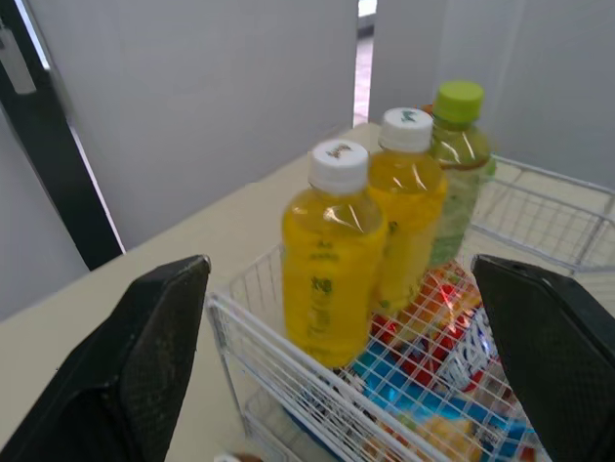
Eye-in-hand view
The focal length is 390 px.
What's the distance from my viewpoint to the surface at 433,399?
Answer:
Approximately 292mm.
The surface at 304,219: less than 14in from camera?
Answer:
Yes.
